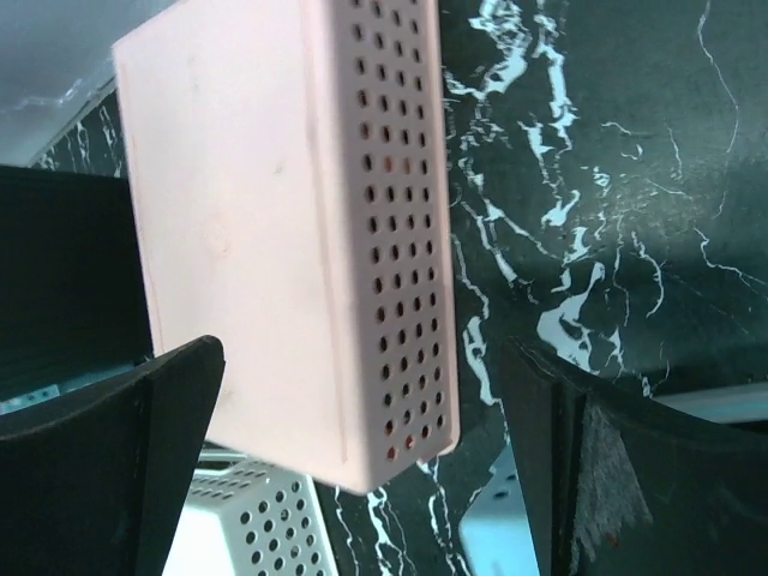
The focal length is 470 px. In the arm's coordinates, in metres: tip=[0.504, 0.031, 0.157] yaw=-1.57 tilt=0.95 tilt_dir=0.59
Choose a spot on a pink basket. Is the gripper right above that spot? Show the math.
Pink basket: pixel (276, 228)
Spot straight below the gripper: (517, 297)
Error right in the image ~ -0.094 m
Error up in the image ~ 0.036 m
Image right, in the arm's axes = (cos(yaw), sin(yaw)) = (cos(-1.57), sin(-1.57)) = (0.001, -1.000)
Image up, in the arm's axes = (-sin(yaw), cos(yaw)) = (1.000, 0.001)
Move = error right * image right + error up * image up = -0.094 * (0.001, -1.000) + 0.036 * (1.000, 0.001) = (0.036, 0.094) m
Goal = tip + move = (0.504, 0.031) + (0.036, 0.094) = (0.540, 0.125) m
Length of the move = sqrt(0.036**2 + 0.094**2) = 0.101 m
Lined up (within 0.02 m)? 0.101 >= 0.02, so no
